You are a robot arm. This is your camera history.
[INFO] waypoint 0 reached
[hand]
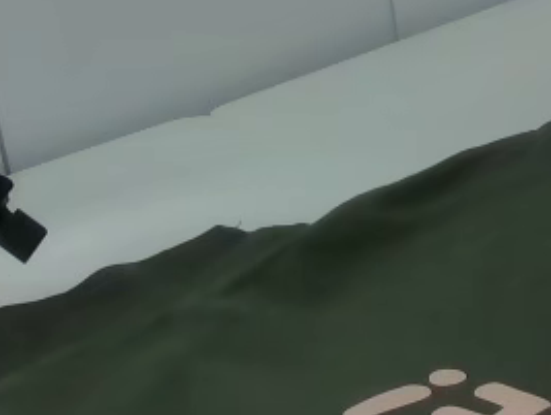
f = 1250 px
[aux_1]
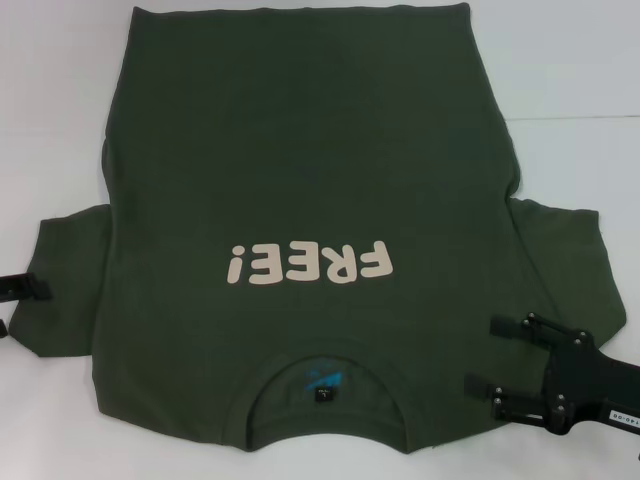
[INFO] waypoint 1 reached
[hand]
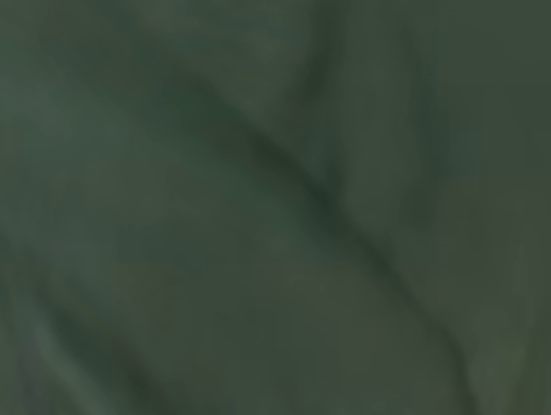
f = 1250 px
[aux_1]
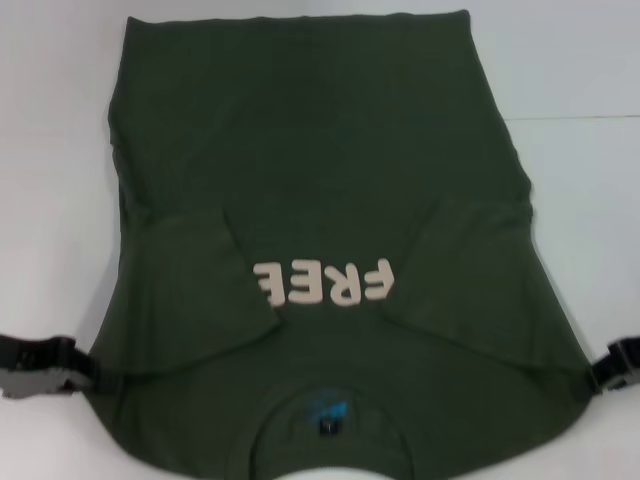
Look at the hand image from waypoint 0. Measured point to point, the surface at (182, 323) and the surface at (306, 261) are 7.9 cm apart.
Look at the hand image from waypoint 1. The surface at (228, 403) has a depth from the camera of 26.0 cm.
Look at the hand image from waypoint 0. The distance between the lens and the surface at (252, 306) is 56.6 cm.
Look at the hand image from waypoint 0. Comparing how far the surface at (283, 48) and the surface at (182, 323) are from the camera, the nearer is the surface at (182, 323).
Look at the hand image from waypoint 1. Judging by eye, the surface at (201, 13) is 26.8 cm from the camera.
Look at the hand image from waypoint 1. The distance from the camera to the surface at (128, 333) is 27.3 cm.
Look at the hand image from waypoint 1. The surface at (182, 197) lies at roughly 26.6 cm from the camera.
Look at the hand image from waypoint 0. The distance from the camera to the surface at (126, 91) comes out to 100.6 cm.
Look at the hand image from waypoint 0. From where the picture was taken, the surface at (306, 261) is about 60.8 cm away.
